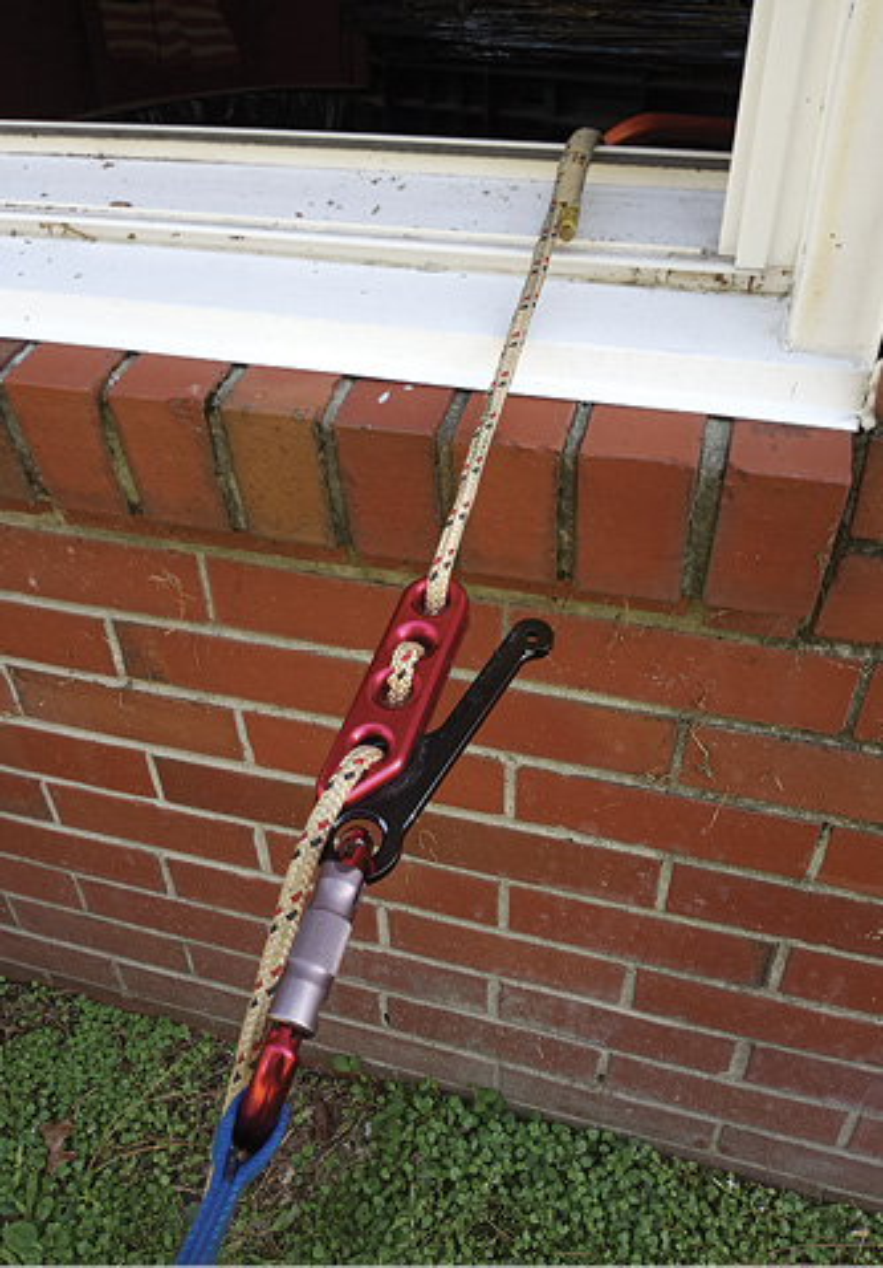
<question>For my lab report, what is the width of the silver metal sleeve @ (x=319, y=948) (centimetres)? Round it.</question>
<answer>2 cm</answer>
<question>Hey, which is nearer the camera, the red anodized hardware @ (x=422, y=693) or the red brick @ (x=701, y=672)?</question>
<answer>The red anodized hardware</answer>
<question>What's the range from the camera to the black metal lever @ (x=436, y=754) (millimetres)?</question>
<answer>630 mm</answer>
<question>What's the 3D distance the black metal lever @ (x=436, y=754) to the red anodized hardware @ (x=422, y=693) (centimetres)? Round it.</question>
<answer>3 cm</answer>
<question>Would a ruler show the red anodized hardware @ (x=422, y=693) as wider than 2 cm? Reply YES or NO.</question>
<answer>YES</answer>
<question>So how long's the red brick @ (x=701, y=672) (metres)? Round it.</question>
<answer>0.17 m</answer>
